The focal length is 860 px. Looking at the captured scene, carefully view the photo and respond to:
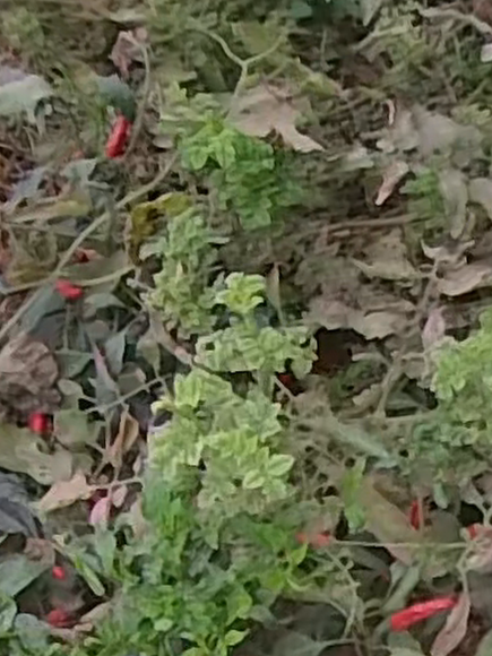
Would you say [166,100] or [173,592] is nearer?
[173,592]

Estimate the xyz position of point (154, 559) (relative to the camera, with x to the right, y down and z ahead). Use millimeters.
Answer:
(-43, 108, 398)

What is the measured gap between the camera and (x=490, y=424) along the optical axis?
0.437 m

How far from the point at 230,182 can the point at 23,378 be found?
0.642ft

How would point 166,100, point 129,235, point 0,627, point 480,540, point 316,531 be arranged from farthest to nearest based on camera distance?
point 166,100
point 129,235
point 316,531
point 480,540
point 0,627

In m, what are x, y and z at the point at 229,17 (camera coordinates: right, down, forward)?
(-0.018, -0.339, 0.953)

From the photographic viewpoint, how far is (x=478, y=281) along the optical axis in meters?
0.571

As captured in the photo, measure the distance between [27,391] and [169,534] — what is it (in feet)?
0.798

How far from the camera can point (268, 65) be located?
0.773 m

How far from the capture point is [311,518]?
50.2cm

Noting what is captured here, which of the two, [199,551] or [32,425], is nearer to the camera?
[199,551]

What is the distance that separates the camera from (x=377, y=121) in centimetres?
97.2

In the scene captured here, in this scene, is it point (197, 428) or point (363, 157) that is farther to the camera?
point (363, 157)

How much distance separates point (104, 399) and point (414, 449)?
0.691 ft

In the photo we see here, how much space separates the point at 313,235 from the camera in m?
0.729

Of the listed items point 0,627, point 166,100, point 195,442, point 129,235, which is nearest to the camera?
point 195,442

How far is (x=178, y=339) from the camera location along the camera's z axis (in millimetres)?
516

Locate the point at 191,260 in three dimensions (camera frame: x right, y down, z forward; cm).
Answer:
(-3.0, -3.7, 48.0)

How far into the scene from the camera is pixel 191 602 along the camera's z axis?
378mm

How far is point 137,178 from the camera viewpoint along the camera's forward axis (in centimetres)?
65.7

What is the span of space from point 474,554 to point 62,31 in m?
0.841

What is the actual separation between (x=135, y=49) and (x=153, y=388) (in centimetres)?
32.6

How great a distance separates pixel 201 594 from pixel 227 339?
4.53 inches
